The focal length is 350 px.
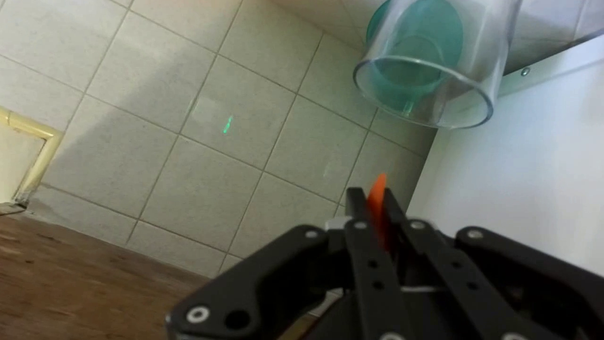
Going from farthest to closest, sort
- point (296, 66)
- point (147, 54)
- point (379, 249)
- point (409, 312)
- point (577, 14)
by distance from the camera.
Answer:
point (296, 66) → point (147, 54) → point (577, 14) → point (379, 249) → point (409, 312)

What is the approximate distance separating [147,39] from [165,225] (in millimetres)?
215

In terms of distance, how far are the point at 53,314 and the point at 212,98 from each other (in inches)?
10.77

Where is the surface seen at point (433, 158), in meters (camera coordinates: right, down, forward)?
(0.160, -0.015, 0.429)

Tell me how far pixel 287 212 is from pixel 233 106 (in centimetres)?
14.7

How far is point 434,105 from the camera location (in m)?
0.24

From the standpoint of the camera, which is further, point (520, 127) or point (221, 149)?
point (221, 149)

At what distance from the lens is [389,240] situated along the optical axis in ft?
0.44

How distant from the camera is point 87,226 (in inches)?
15.05

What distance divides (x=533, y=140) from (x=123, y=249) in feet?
1.36

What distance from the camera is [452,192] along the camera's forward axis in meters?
0.36

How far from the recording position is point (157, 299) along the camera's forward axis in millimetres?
288

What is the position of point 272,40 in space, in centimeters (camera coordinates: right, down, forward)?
(-4.1, -16.4, 43.4)

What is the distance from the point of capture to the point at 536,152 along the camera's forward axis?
0.908ft

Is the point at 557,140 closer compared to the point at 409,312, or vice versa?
the point at 409,312

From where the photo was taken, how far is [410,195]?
0.48 meters

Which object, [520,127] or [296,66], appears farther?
[296,66]

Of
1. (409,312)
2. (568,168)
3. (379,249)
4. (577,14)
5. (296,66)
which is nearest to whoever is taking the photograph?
(409,312)

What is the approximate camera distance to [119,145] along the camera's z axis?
390mm

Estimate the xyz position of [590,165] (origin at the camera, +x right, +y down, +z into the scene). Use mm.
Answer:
(187, -4, 227)

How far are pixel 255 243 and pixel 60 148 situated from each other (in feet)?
0.79

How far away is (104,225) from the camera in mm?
386
